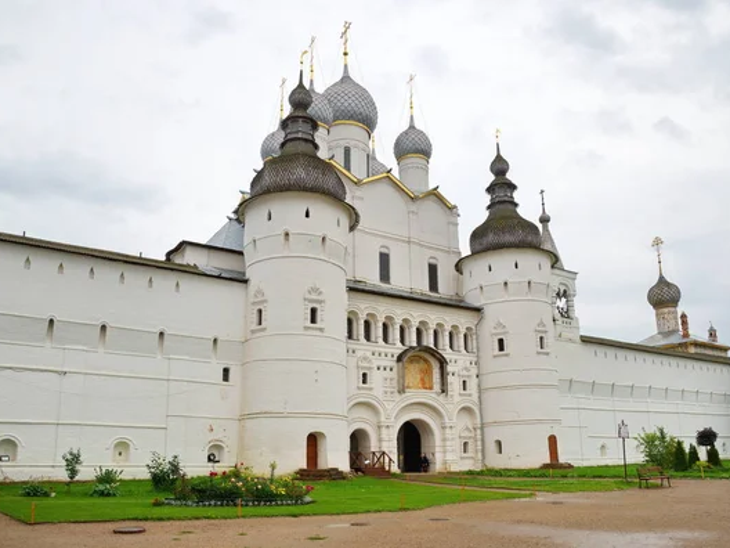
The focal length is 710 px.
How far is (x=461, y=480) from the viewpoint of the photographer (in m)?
24.9

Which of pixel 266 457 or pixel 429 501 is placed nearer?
pixel 429 501

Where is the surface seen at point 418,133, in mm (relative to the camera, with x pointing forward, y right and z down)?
(40373, 3033, -7994)

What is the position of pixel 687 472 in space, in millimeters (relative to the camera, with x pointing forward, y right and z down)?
(26922, 12247, 7525)

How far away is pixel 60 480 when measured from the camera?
21.7 m

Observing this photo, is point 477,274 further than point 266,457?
Yes

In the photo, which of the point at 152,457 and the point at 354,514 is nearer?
the point at 354,514

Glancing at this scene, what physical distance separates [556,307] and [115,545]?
32402 millimetres

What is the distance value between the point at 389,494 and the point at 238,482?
189 inches

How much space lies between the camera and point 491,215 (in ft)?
118

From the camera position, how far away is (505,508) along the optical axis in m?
15.5

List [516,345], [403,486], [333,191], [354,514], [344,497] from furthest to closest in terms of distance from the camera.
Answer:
[516,345] > [333,191] > [403,486] > [344,497] > [354,514]

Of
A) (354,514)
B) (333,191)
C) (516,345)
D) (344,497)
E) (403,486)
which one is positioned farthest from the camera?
(516,345)

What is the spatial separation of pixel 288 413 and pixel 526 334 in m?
13.1

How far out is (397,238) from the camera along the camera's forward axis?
3447 centimetres

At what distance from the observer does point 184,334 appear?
25.3 metres

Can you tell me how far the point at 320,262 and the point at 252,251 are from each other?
2.80 meters

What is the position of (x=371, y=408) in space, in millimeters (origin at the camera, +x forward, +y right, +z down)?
(29069, 256, 5525)

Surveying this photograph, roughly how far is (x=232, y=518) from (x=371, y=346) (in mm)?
16133

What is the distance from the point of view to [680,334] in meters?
54.1

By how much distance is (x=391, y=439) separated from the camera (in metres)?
29.0

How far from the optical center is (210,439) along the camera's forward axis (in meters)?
25.0

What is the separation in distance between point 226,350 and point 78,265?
6039mm
